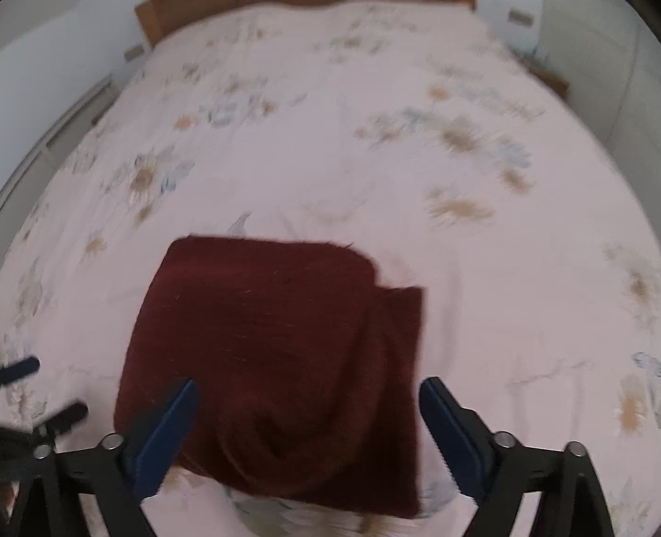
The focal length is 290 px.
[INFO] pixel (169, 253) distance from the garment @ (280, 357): 17.3 centimeters
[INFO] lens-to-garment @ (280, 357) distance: 19.5 centimeters
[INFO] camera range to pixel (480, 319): 25.6 centimeters
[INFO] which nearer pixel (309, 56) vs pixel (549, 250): pixel (549, 250)
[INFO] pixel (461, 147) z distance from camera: 39.2 centimeters
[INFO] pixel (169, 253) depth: 27.0 centimeters
